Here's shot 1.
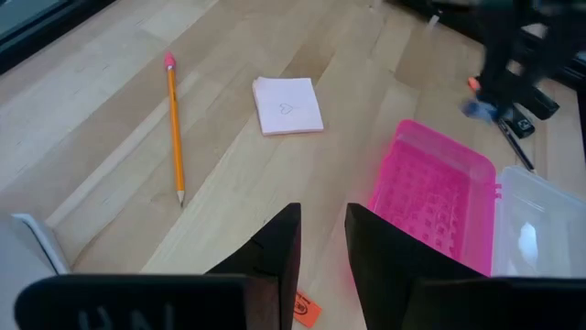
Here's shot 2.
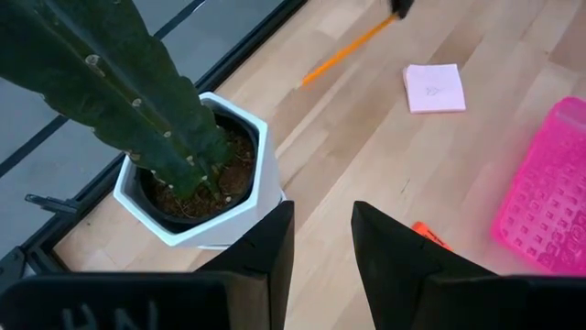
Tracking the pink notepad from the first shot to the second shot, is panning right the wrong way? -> no
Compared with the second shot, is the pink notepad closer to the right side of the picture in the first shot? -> no
